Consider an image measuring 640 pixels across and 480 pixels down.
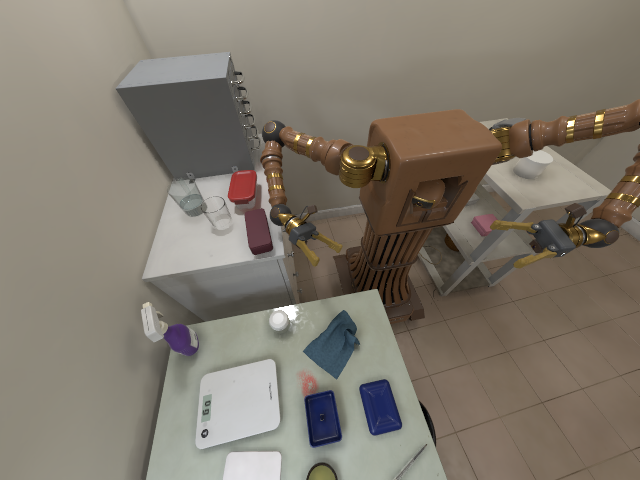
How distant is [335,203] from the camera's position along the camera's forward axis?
194.2 cm

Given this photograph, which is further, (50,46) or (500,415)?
(500,415)

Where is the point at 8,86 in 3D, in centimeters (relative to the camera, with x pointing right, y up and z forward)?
(-60.8, 30.0, 44.6)

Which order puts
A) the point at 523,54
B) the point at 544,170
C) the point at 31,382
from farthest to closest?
the point at 523,54
the point at 544,170
the point at 31,382

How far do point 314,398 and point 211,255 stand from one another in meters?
0.54

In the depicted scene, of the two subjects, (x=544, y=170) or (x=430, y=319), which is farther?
(x=430, y=319)

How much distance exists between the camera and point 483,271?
5.361ft

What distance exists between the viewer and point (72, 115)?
22.61 inches

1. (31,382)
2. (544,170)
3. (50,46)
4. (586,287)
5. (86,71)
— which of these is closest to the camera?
(31,382)

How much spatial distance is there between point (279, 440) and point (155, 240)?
28.91 inches

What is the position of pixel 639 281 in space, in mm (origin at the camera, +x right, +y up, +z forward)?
(2245, -292, 1606)

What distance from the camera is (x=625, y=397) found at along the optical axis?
1219 millimetres

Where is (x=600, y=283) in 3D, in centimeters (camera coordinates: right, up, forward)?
(197.1, -30.6, 160.6)

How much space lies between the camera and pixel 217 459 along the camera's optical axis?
1.897 ft

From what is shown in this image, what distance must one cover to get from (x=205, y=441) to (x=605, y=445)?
182.5 centimetres

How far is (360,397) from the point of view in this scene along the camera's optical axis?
0.65 m

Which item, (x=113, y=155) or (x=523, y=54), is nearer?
(x=113, y=155)

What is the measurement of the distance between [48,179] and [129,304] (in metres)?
0.36

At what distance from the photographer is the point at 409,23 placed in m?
1.08

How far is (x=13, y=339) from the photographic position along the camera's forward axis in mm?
391

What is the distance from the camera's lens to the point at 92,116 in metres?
0.64

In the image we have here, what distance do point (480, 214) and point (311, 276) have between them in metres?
1.18

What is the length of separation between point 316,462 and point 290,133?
0.93m
